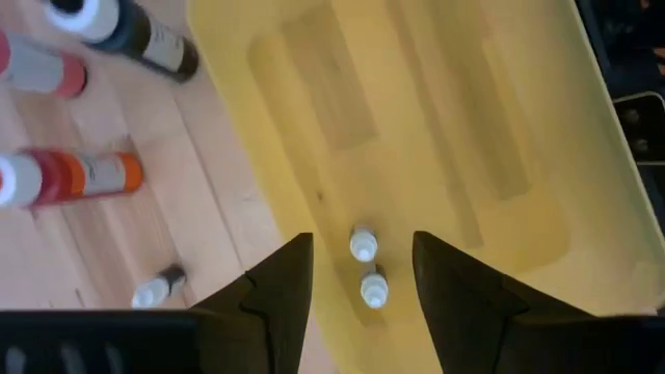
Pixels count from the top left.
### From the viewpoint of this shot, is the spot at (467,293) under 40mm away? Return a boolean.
False

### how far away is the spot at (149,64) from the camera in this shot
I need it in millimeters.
Around 204mm.

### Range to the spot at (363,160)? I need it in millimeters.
Around 244mm.

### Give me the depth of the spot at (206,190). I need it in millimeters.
Around 255mm.

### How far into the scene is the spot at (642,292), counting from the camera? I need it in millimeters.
Around 239mm.

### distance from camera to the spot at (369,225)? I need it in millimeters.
Around 248mm.

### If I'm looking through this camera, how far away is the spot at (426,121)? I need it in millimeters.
Around 239mm.

